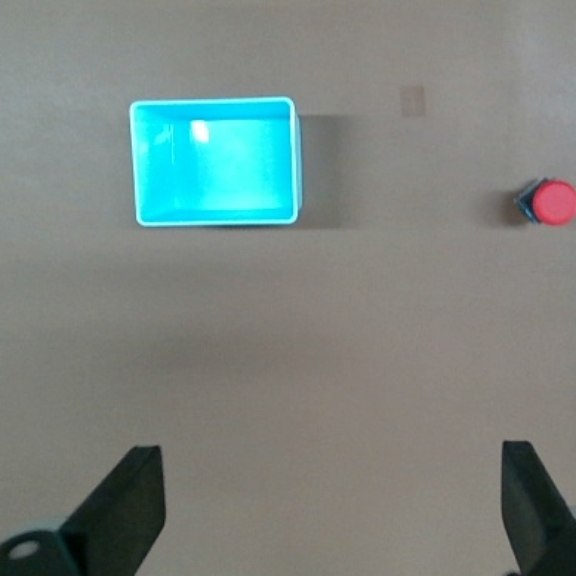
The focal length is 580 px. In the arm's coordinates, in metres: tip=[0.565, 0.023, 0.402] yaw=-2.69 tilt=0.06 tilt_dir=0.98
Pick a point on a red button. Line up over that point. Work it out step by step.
Red button: at (556, 203)
Spot straight below the gripper: (381, 254)
Error right in the image ≈ 0.150 m
Error up in the image ≈ 0.053 m
Image right, in the arm's axes = (cos(yaw), sin(yaw)) = (cos(-2.69), sin(-2.69)) = (-0.900, -0.436)
Image up, in the arm's axes = (-sin(yaw), cos(yaw)) = (0.436, -0.900)
Move = error right · image right + error up · image up = 0.150 · (-0.900, -0.436) + 0.053 · (0.436, -0.900) = (-0.112, -0.113) m
Target = tip + move = (0.565, 0.023) + (-0.112, -0.113) = (0.453, -0.090) m
Length of the move = √((-0.112)² + (-0.113)²) = 0.159 m
Lined up before the move (within 0.02 m)? 0.159 ≥ 0.02, so no
